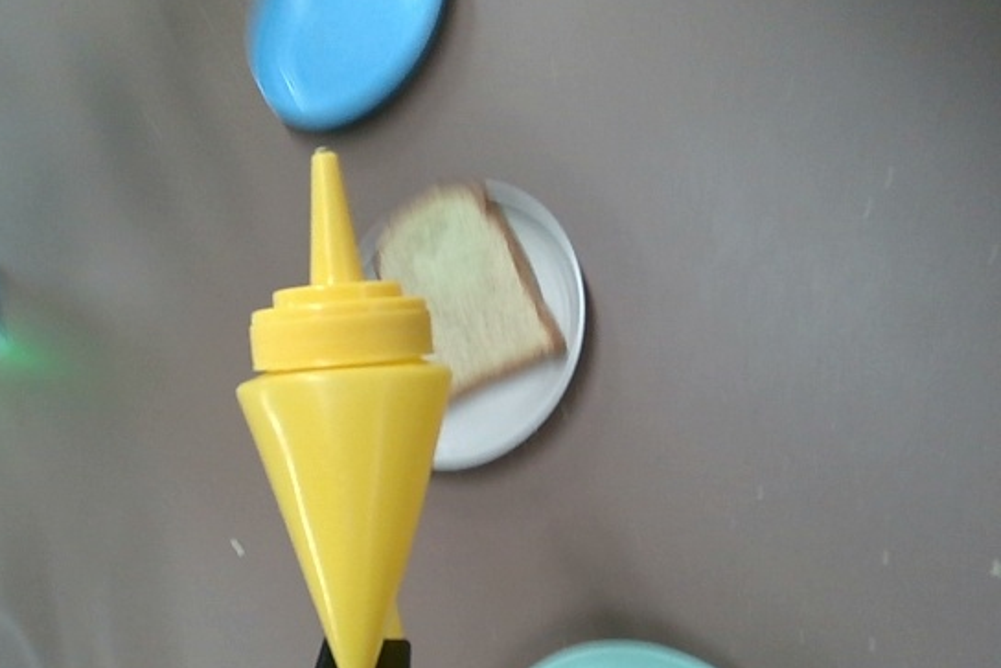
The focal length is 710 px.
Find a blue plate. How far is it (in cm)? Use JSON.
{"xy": [335, 43], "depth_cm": 61.8}
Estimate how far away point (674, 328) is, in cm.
44.9
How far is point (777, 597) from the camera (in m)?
0.40
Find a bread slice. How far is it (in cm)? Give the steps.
Position in the image: (451, 249)
Edge pixels: (418, 198), (506, 374)
Size in the image = √((506 − 418)² + (374 − 198)²) = 197 px
True size ≈ 14.4 cm
Distance from the camera = focal length × true size / size in the image = 710 × 14.4 / 197 = 51.9 cm
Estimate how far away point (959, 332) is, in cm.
37.3
